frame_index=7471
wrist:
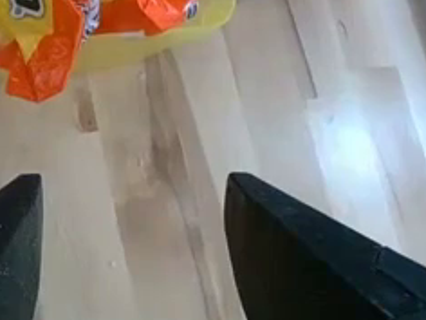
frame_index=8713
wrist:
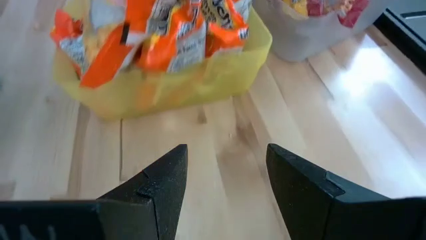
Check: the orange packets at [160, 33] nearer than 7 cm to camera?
No.
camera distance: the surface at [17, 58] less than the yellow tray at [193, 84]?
No.
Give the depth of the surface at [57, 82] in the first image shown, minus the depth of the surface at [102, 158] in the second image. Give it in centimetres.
-3.5 cm.
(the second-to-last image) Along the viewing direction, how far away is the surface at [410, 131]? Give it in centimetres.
40.0 cm.
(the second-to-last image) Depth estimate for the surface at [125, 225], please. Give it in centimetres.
27.7 cm.
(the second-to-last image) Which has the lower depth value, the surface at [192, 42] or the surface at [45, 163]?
The surface at [45, 163].
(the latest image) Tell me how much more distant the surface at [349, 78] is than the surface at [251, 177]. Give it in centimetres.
6.6 cm.
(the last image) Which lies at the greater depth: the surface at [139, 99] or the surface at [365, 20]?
The surface at [365, 20].
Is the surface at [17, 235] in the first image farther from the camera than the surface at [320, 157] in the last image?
No.
